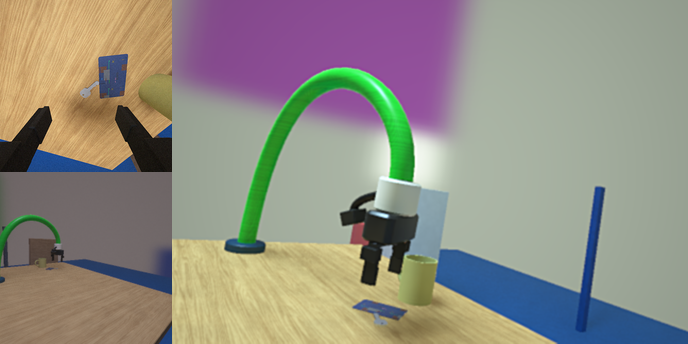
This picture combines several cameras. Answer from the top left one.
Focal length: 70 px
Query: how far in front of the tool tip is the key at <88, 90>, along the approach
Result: Close to 68 millimetres.
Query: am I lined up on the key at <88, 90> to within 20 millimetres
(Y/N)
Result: Y
